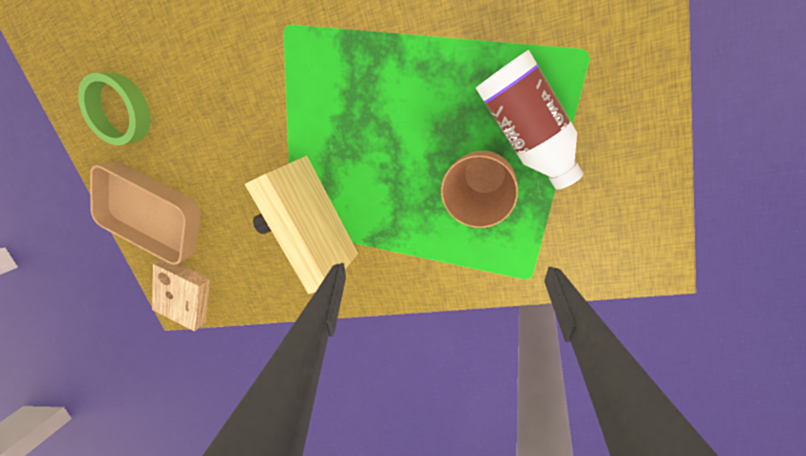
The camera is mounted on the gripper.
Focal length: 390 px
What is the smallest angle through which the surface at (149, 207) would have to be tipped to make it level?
About 0°
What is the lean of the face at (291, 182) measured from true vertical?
About 0°
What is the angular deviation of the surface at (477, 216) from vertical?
About 6°
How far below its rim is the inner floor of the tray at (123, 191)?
About 0.027 m
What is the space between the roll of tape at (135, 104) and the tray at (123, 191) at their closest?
About 0.039 m
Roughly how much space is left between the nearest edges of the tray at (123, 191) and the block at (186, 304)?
About 0.022 m
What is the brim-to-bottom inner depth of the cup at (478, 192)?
About 0.071 m
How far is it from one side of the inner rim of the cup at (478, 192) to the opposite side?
About 0.072 m
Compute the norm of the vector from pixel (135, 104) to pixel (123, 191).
About 0.163 m
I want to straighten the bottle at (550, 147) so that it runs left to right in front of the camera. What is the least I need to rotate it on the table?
About 54°
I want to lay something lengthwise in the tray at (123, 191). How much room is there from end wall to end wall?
About 0.162 m
